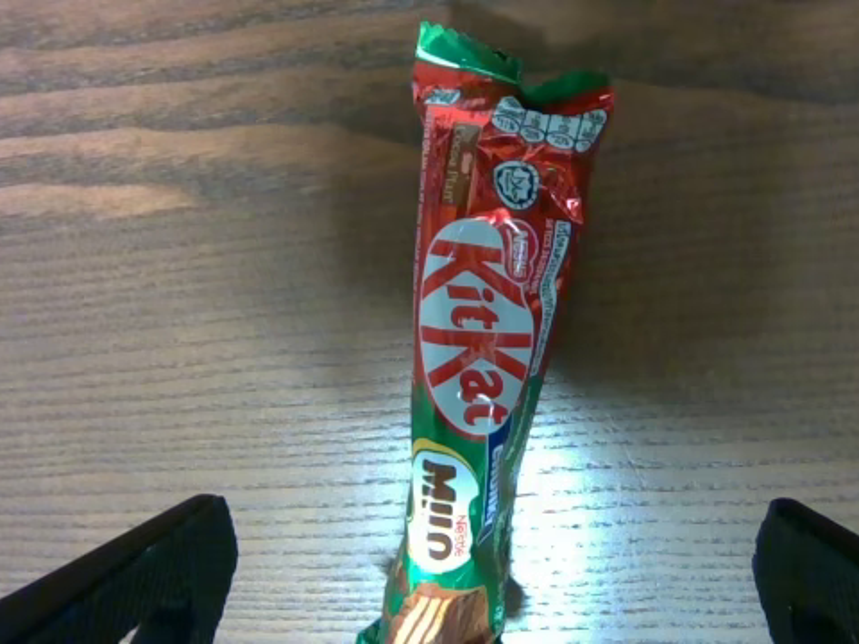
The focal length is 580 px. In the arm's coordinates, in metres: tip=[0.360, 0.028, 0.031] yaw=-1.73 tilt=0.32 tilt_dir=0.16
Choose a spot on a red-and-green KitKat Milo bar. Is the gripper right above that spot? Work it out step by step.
Red-and-green KitKat Milo bar: pixel (510, 140)
Spot straight below the gripper: (494, 483)
Gap right in the image ≈ 0.003 m
Gap up in the image ≈ 0.064 m
Image right, in the arm's axes = (cos(yaw), sin(yaw)) = (cos(-1.73), sin(-1.73)) = (-0.159, -0.987)
Image up, in the arm's axes = (-sin(yaw), cos(yaw)) = (0.987, -0.159)
Move = gap right · image right + gap up · image up = 0.003 · (-0.159, -0.987) + 0.064 · (0.987, -0.159) = (0.063, -0.013) m
Target = tip + move = (0.360, 0.028) + (0.063, -0.013) = (0.423, 0.015) m
Length of the move = √(0.063² + (-0.013)²) = 0.064 m
Lined up (within 0.02 m)? 0.064 ≥ 0.02, so no
